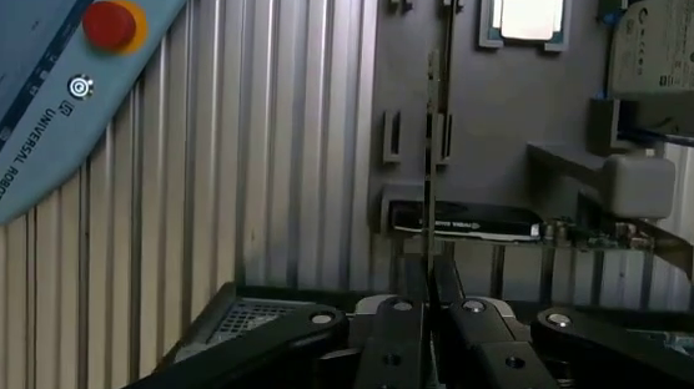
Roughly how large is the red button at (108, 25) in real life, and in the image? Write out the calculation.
Actual size ≈ 3.0 cm
Opposite edges: (97, 47), (119, 5)
Size in pixels = √((119 - 97)² + (47 - 5)²) = 47 px
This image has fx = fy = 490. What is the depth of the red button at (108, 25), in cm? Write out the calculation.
Distance = focal length · actual size / size in pixels = 490 · 3.0 / 47 = 31.3 cm
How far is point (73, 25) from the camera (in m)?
0.33
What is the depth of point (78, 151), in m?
0.33
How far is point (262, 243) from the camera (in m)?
0.37
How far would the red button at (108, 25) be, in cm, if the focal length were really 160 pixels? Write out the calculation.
Distance = focal length · actual size / size in pixels = 160 · 3.0 / 47 = 10.2 cm
